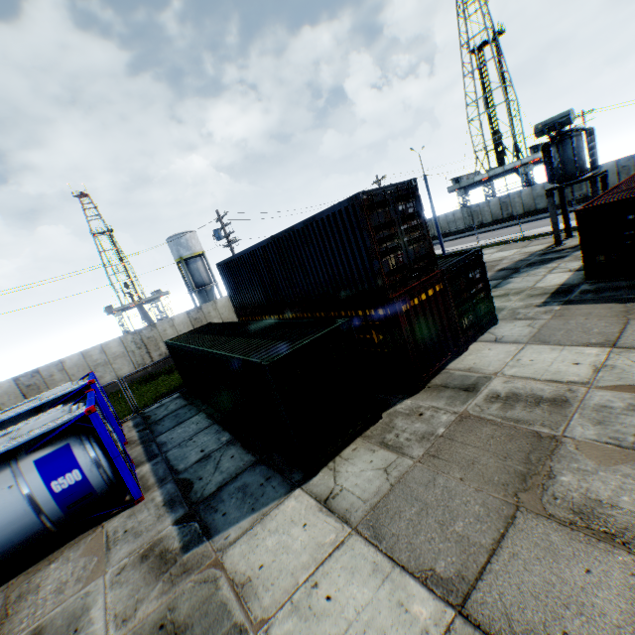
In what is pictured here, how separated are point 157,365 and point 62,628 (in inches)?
790

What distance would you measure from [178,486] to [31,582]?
11.1ft

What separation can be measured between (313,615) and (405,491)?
2566 mm

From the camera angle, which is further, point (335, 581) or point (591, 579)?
point (335, 581)

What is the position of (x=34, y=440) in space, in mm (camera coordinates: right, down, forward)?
(-7235, 3130, 8109)

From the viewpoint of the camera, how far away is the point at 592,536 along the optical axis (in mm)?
4457

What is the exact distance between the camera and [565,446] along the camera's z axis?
19.7ft

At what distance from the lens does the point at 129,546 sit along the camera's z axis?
7.38 m

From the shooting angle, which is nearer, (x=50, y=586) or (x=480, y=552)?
(x=480, y=552)

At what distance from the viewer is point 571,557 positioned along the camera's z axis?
431cm

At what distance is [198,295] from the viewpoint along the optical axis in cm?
4441

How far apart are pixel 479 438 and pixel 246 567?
5.34 m

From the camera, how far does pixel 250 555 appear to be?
19.8 feet

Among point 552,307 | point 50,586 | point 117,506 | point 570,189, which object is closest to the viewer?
point 50,586

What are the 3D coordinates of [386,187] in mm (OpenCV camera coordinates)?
(1999, -3782, 9203)

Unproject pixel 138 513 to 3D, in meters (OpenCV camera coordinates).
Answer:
(-4.76, 5.21, 8.44)

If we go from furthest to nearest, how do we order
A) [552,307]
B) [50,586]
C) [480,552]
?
1. [552,307]
2. [50,586]
3. [480,552]

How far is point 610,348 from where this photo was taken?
839cm

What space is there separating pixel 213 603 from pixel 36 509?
18.2 ft

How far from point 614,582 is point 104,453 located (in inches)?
411

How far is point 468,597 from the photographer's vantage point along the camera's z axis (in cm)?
426

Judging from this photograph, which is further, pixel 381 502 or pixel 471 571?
pixel 381 502

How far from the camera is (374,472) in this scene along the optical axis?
7.00m
